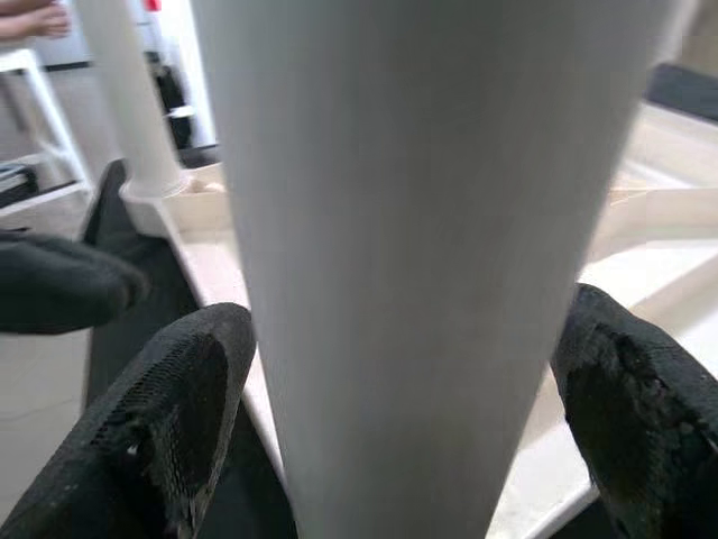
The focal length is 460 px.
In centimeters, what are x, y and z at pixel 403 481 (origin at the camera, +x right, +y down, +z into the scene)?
(0.8, 3.4, 7.1)

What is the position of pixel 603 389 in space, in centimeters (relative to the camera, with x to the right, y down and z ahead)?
(4.1, 2.1, 7.4)

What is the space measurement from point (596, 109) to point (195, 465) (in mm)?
71

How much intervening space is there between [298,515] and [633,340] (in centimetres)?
6.9

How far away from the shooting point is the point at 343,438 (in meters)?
0.066

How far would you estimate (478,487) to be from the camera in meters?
0.072

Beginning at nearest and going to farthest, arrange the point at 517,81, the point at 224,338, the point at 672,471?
the point at 517,81
the point at 672,471
the point at 224,338

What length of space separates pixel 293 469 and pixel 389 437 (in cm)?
2.6

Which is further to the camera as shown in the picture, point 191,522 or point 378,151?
point 191,522

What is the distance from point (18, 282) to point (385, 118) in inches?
5.16

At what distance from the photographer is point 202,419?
7.2cm

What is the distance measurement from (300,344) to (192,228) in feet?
0.942

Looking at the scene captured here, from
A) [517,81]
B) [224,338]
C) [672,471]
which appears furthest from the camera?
[224,338]

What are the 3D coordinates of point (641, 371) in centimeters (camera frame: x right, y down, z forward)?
(4.3, 1.6, 6.7)

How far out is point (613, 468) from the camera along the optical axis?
6.9 cm

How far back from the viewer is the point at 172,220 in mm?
319

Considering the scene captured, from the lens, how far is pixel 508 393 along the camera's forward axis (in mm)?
63

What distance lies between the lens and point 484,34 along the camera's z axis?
3.5cm

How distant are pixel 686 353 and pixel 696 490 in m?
0.020

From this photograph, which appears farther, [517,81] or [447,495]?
[447,495]

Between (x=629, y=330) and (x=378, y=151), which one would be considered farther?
(x=629, y=330)

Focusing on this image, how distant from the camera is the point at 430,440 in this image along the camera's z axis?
0.065m

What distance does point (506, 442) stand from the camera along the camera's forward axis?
2.83 inches
